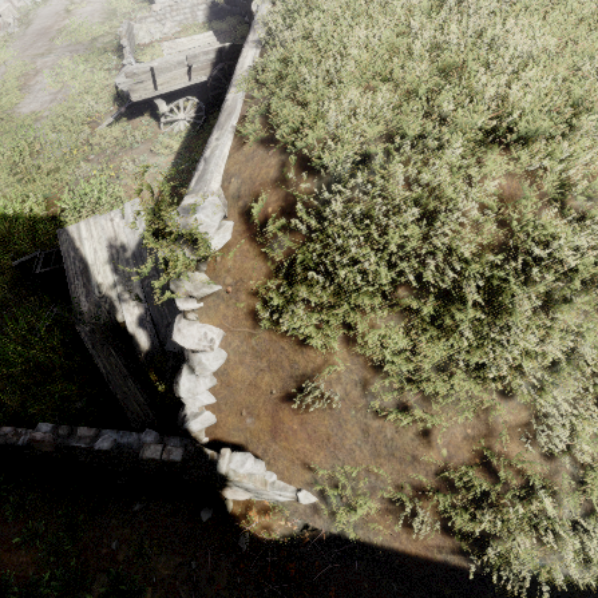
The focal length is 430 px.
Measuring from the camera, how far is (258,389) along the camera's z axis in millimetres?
3892

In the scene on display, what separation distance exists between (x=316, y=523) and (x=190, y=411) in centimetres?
169

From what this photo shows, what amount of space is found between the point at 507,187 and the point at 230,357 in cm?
249

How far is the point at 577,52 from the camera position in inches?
130

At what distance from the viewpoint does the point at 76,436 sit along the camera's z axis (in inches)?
166

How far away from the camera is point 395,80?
11.3 ft

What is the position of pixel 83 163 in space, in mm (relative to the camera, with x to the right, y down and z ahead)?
(-4944, -3094, 9213)

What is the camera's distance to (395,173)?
312 cm

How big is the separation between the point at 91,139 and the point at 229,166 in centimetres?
849

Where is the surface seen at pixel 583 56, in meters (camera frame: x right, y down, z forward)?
(2.06, -1.78, 3.32)

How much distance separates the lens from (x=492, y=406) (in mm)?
3410

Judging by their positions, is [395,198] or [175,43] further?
[175,43]

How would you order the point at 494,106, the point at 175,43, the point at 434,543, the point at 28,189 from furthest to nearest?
the point at 175,43, the point at 28,189, the point at 434,543, the point at 494,106

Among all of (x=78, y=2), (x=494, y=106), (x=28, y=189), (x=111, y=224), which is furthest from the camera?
(x=78, y=2)

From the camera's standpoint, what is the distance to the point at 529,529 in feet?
11.2

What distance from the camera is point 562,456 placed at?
3.46m

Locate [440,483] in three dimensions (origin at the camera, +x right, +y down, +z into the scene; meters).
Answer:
(1.16, 1.54, 3.79)

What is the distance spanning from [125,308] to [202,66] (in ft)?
23.0

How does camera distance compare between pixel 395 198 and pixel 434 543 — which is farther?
pixel 434 543

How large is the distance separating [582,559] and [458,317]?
2244mm

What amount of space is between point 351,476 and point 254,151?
2990 millimetres

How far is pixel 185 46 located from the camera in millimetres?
10931

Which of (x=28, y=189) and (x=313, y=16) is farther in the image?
(x=28, y=189)
